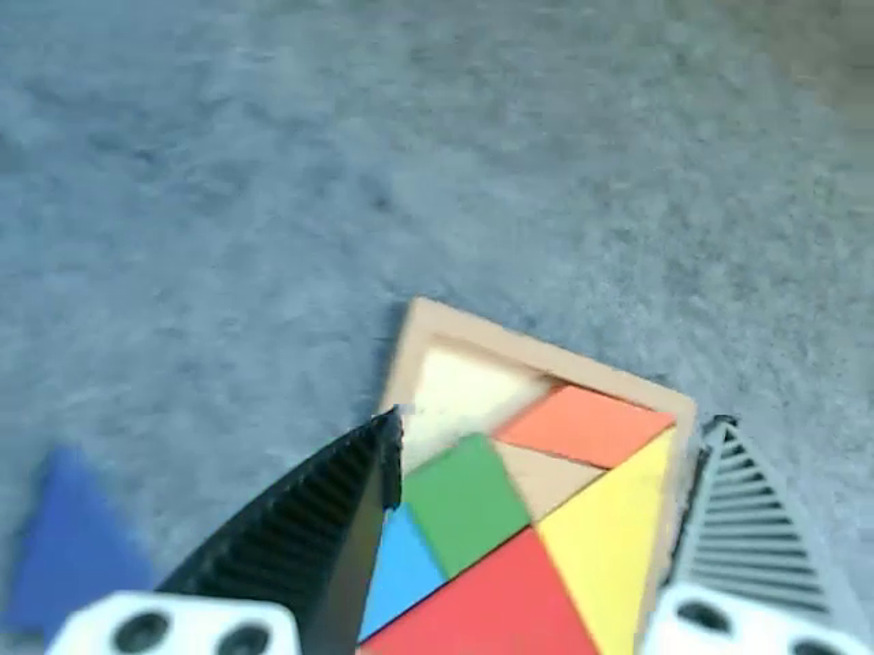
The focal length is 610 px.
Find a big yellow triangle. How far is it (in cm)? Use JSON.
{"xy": [598, 538], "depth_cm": 21.8}
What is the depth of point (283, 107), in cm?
20.5
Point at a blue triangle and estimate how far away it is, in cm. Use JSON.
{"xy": [79, 556], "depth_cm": 16.3}
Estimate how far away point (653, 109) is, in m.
0.260
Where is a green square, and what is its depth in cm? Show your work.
Location: (466, 505)
Edge pixels: (436, 458), (493, 549)
Span in pixels = sqrt((493 - 436)^2 + (549 - 458)^2) = 107 px
True span ≈ 3.6 cm
Distance from the camera = focal length * true span / span in pixels = 610 * 3.6 / 107 = 20.5 cm
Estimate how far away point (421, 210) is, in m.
0.218
